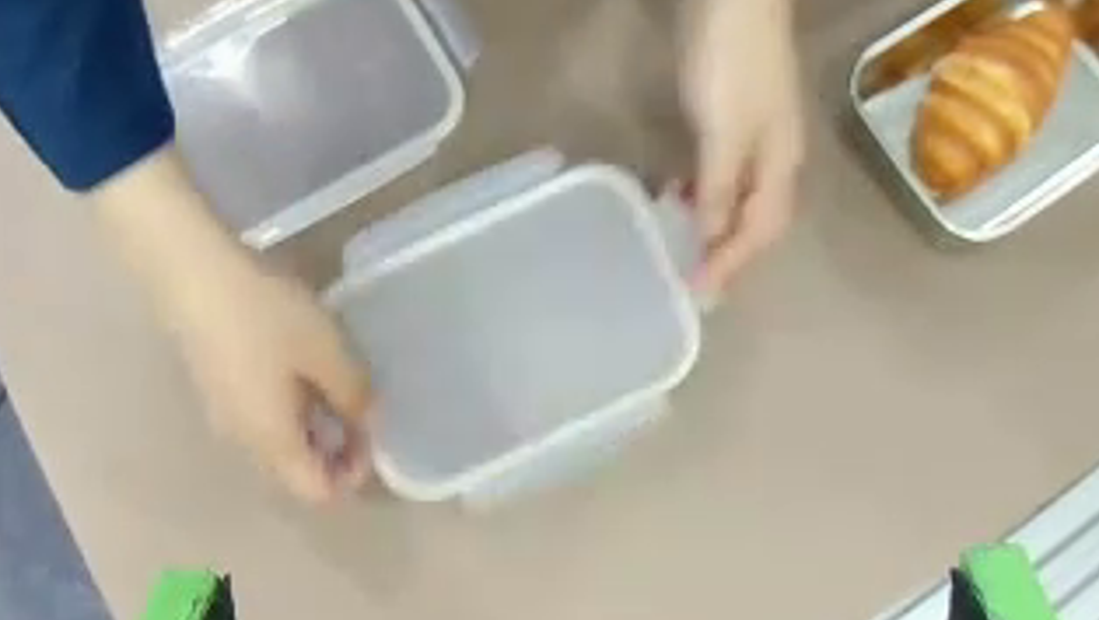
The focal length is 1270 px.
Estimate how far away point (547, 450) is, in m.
0.611
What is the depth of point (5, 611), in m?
1.482
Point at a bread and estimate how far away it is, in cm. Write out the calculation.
Location: (995, 82)
Endpoints: (948, 52), (1030, 134)
Size in pixels = sqrt((1030 - 948)^2 + (134 - 52)^2) = 116 px
Physical size: about 6.7 cm
Depth = focal length * physical size / size in pixels = 1270 * 6.7 / 116 = 73.4 cm
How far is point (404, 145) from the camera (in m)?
0.723
